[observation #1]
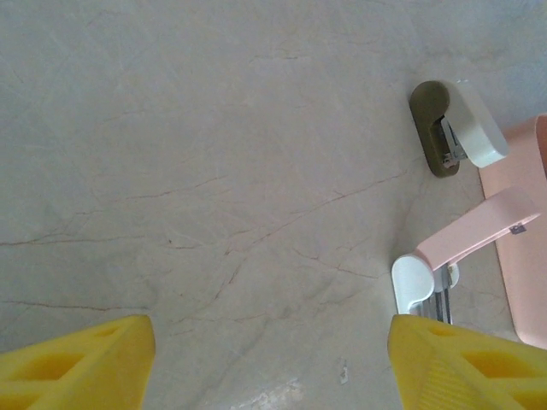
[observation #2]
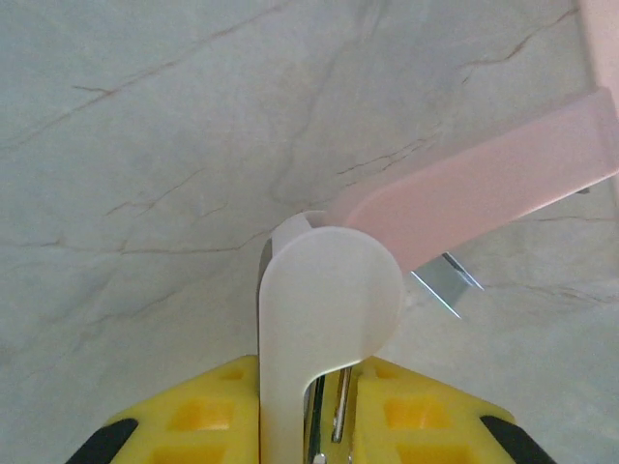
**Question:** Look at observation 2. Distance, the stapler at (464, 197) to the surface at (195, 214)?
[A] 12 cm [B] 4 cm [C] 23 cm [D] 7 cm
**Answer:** [D]

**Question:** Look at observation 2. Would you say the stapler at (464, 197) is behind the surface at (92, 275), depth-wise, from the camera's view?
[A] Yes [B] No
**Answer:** [B]

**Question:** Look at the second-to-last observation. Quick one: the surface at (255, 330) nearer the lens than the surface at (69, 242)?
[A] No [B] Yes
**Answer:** [A]

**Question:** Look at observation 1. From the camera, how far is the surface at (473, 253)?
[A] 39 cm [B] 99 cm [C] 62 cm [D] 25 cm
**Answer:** [D]

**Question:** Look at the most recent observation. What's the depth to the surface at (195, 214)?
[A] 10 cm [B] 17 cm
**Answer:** [A]

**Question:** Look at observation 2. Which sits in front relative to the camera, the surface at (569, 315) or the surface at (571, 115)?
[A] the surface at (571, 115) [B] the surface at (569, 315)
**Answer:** [A]

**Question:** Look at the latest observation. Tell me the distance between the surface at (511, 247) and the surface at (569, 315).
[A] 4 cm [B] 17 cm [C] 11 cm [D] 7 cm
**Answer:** [A]

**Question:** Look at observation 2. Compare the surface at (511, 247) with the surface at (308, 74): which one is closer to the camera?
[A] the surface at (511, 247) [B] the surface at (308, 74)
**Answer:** [B]

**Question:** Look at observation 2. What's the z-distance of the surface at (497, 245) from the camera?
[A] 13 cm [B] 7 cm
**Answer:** [A]

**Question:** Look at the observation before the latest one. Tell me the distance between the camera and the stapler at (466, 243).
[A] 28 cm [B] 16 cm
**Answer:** [B]

